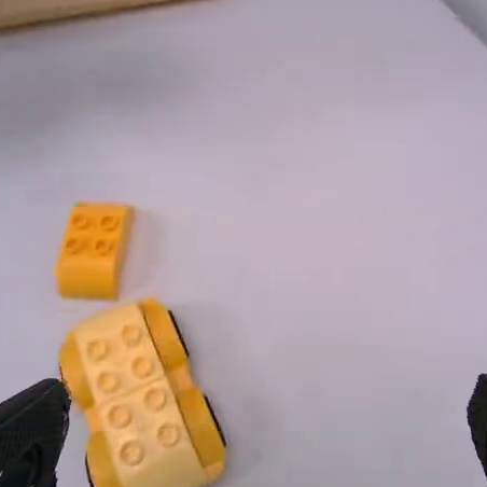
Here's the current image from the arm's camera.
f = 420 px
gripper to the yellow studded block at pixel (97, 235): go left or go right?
Left
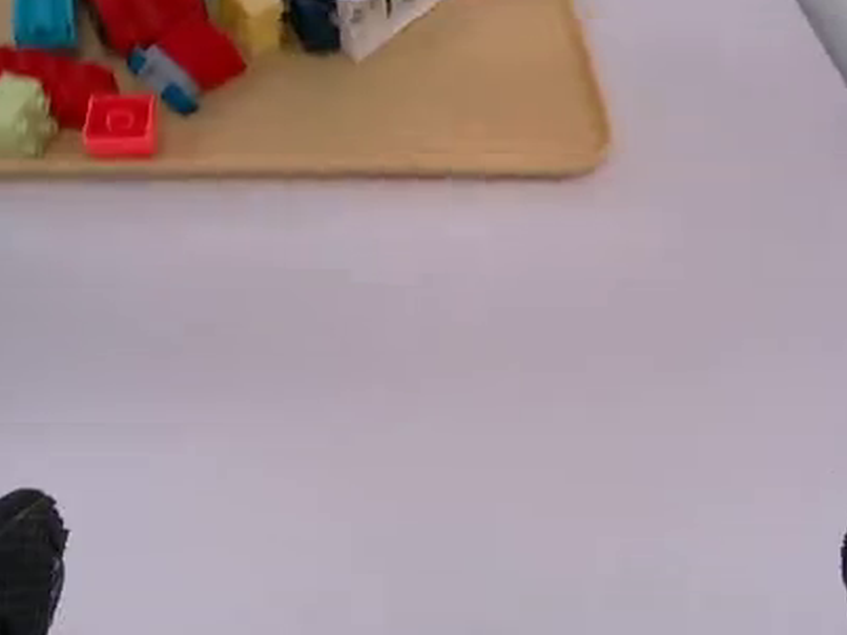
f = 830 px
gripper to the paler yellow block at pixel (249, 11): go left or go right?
Left
